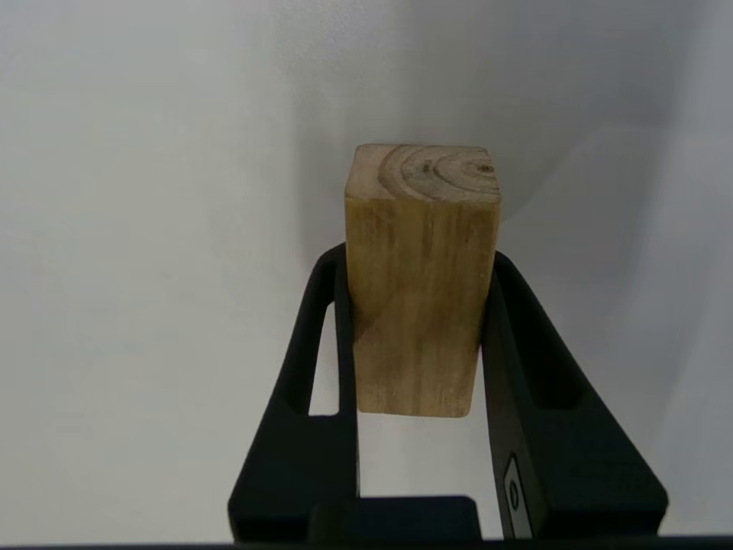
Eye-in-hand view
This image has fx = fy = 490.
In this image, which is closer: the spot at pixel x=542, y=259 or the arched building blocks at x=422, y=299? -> The arched building blocks at x=422, y=299.
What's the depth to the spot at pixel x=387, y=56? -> About 11.0 centimetres.
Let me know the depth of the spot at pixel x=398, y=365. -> About 11.3 centimetres.
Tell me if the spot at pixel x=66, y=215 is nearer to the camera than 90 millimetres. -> No.
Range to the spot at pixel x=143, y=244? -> About 14.5 centimetres.
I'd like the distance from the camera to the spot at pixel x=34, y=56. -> About 12.2 centimetres.
